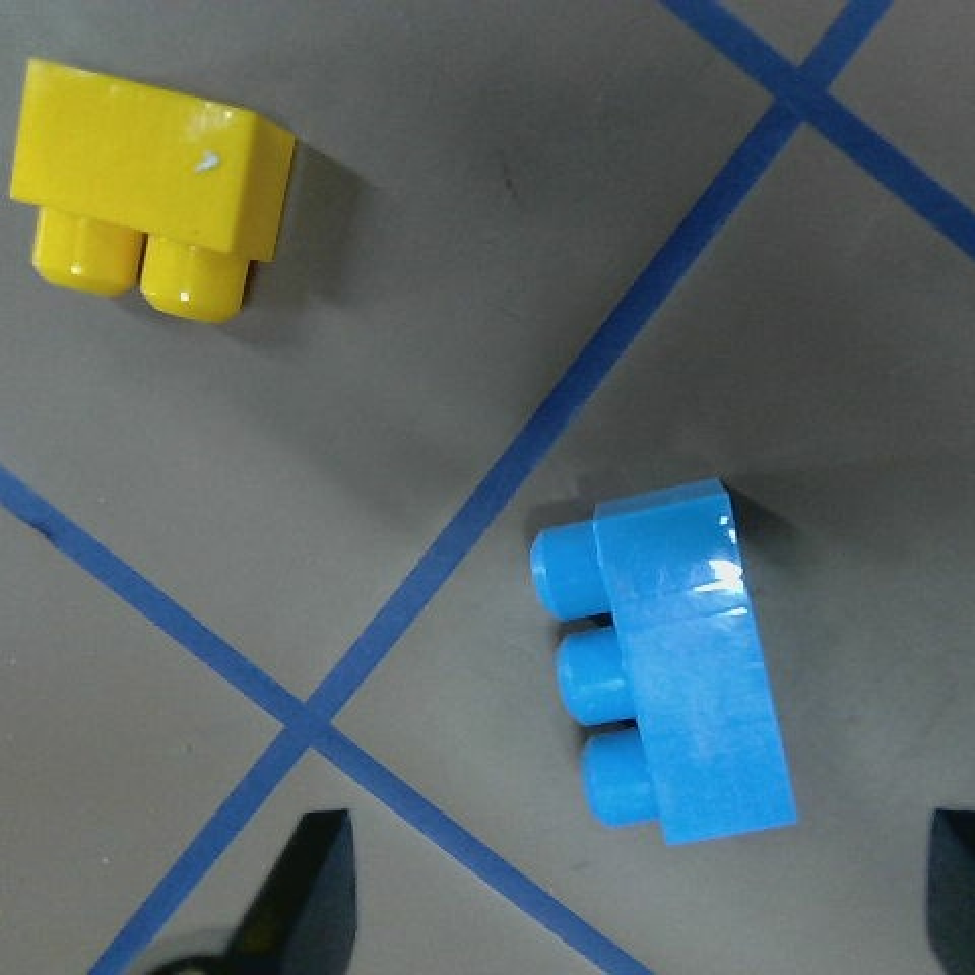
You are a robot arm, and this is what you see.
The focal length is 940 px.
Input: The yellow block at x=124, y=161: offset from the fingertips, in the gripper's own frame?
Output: Left by 13.0 cm; up by 13.3 cm; forward by 9.8 cm.
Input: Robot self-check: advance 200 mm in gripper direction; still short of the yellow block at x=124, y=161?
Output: No.
